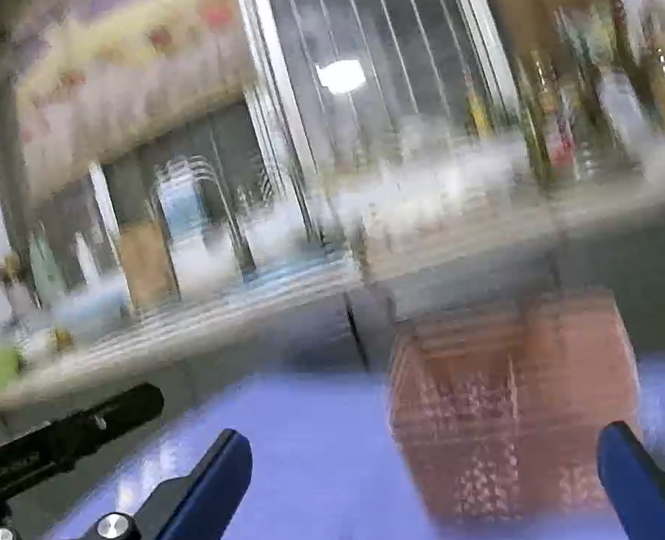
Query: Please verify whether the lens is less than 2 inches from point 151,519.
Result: No
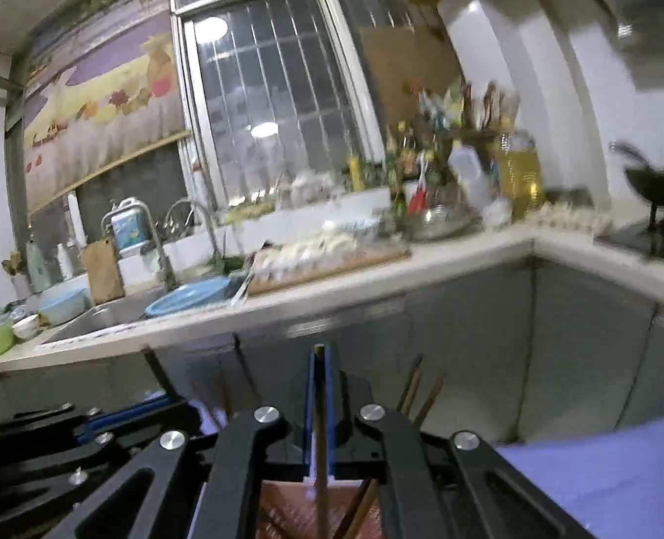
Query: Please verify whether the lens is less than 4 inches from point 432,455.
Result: Yes
